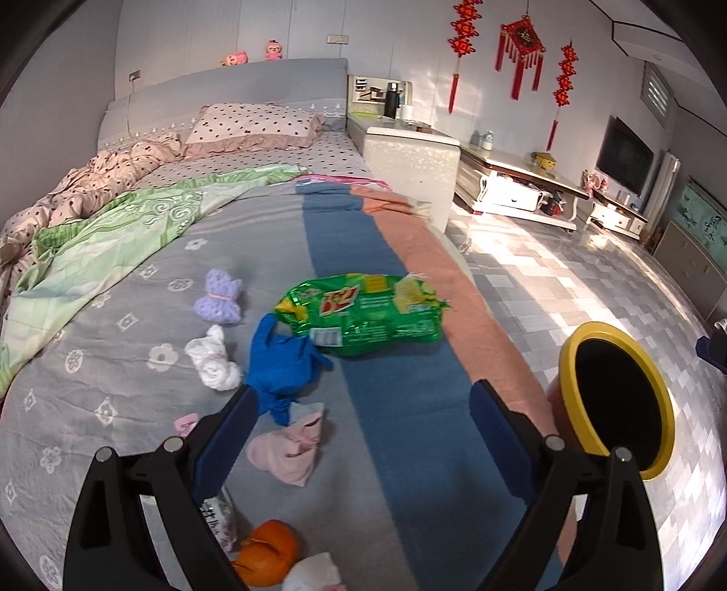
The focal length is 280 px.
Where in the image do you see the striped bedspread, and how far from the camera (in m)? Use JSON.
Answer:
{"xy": [400, 477], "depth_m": 0.208}

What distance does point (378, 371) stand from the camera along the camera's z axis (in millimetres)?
290

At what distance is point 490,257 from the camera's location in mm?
1495

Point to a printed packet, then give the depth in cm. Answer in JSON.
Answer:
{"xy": [223, 517], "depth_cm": 16.0}

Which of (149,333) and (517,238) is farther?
(517,238)

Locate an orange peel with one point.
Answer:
[267,551]

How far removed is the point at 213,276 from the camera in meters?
0.31

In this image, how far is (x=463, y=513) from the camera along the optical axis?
181 mm

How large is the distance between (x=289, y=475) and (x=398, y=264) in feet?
1.07

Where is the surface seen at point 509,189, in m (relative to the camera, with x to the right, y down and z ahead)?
(1.100, -0.906, 1.764)

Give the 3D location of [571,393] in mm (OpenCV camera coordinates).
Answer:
(242, 98, 249)

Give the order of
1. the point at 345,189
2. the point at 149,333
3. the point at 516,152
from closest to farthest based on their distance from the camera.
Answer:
the point at 149,333, the point at 345,189, the point at 516,152

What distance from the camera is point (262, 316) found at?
0.35 m

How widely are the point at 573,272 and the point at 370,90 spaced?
6.305 feet

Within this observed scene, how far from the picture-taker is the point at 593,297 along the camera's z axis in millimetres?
1371

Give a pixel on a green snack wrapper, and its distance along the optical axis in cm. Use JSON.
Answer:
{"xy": [364, 313], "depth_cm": 27.7}

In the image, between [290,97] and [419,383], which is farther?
[290,97]

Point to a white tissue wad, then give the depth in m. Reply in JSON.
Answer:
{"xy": [214, 359], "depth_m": 0.263}

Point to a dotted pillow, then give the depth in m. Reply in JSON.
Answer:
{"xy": [254, 124], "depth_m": 1.192}

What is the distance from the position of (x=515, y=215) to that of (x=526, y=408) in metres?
2.13

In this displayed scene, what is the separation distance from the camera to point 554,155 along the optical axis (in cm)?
215.5

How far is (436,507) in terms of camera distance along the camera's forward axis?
0.19 metres

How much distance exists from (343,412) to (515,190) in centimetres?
216.8
